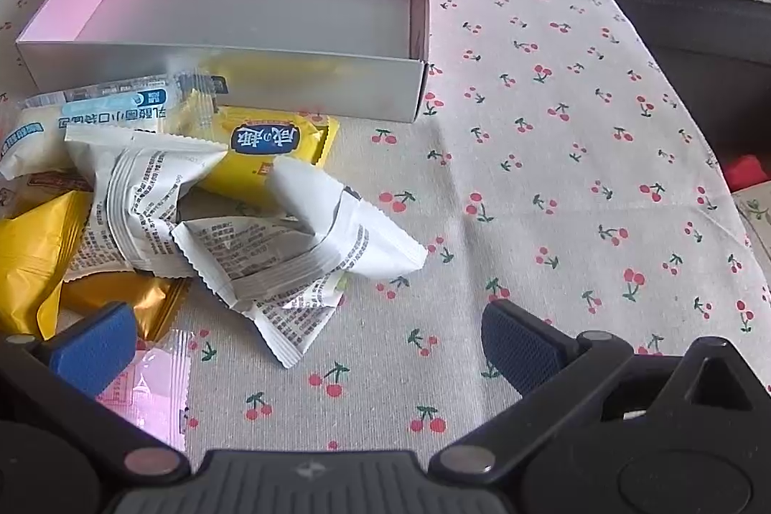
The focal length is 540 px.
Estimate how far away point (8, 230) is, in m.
0.195
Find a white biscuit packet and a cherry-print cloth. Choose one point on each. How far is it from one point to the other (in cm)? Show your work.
White biscuit packet: pixel (275, 270), depth ~ 20.3 cm
Cherry-print cloth: pixel (554, 176), depth ~ 27.5 cm
Offset in the image plane ~ 15.3 cm
Depth offset = 27.5 - 20.3 = 7.2 cm
Straight-line distance = sqrt(offset in the image plane**2 + depth offset**2) = sqrt(15.3**2 + 7.2**2) = 16.9 cm
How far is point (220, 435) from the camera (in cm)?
19.6
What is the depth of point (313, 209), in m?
0.199
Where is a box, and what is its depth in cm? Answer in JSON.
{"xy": [298, 2], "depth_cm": 37.8}
